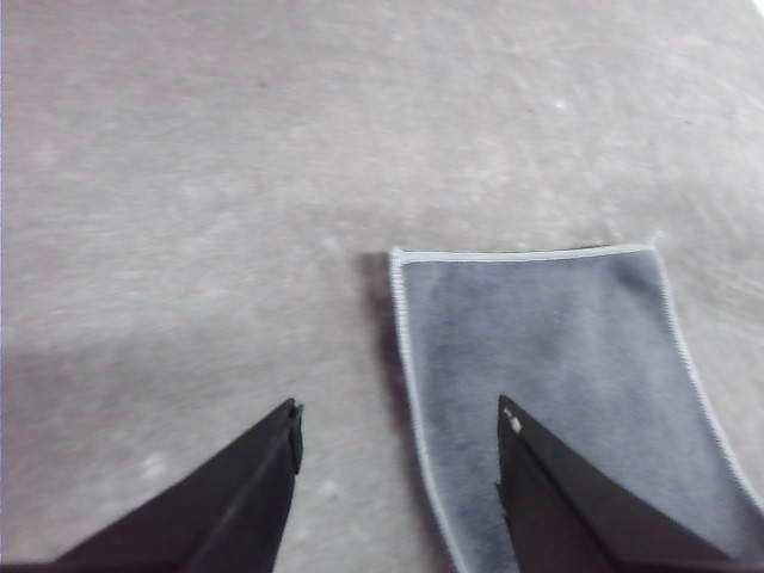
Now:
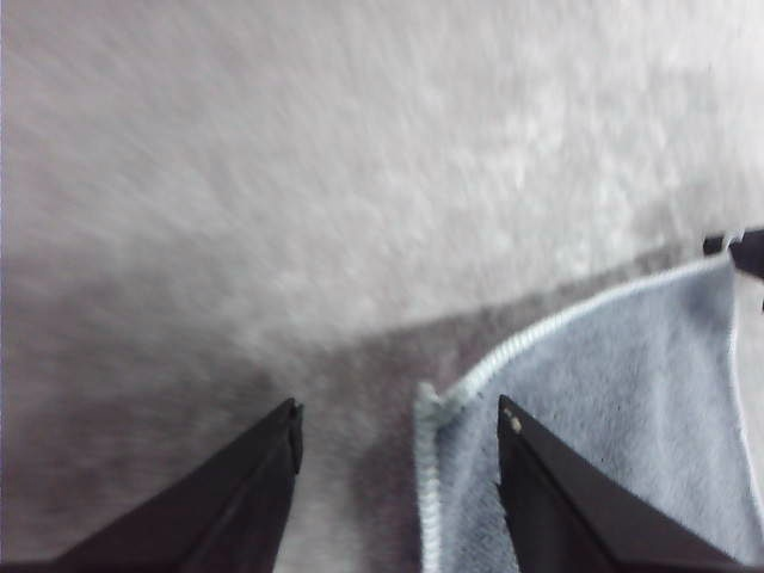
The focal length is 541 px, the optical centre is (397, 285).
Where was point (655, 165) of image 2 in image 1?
[592, 199]
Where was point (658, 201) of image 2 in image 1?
[595, 219]
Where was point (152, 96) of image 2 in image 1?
[292, 157]
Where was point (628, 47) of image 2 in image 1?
[566, 135]
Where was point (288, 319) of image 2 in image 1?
[343, 238]
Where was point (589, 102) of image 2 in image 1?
[530, 163]
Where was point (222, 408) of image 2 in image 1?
[315, 263]
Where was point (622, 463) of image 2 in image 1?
[558, 354]
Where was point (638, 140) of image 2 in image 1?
[575, 184]
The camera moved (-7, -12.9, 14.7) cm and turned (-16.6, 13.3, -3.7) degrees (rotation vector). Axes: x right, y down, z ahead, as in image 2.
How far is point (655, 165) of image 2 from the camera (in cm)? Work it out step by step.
In image 1: (592, 199)
Lens distortion: small
Corrected for the turn = (592, 199) rotated by (16.6, -13.3, 3.7) degrees = (479, 45)
Shift in x = 479 - 655 = -176 px
Pixels from centre = 479 - 397 = 82 px
Depth = (focal length * move right - pixels from centre * move ahead) / shift = (541 * (-7) - 82 * 14.7) / (-176) = (-3787 - 1205.4) / (-176) = -4992.4 / (-176) = 28.4 cm
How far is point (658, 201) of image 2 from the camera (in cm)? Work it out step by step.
In image 1: (595, 219)
Lens distortion: small
Corrected for the turn = (595, 219) rotated by (16.6, -13.3, 3.7) degrees = (479, 67)
Shift in x = 479 - 658 = -179 px
Pixels from centre = 479 - 397 = 82 px
Depth = (focal length * move right - pixels from centre * move ahead) / shift = (541 * (-7) - 82 * 14.7) / (-179) = (-3787 - 1205.4) / (-179) = -4992.4 / (-179) = 27.9 cm
